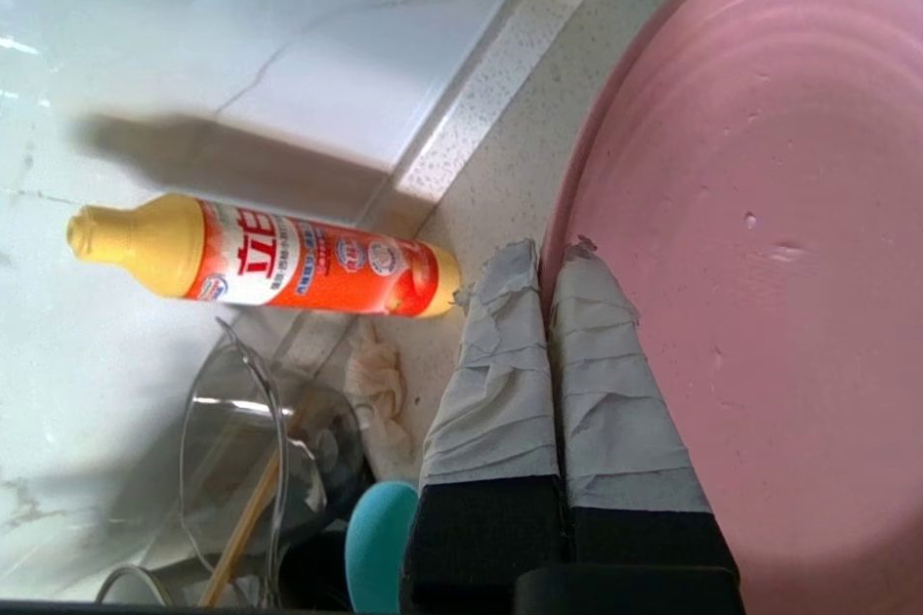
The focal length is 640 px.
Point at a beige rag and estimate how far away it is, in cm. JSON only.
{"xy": [376, 385], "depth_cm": 49.5}
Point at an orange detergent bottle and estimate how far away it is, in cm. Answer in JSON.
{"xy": [259, 257], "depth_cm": 35.9}
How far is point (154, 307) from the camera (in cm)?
45.3
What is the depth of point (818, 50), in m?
0.164
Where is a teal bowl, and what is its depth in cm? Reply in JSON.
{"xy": [381, 541], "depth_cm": 44.3}
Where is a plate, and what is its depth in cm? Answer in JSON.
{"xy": [825, 277], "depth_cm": 18.1}
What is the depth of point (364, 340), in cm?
51.6
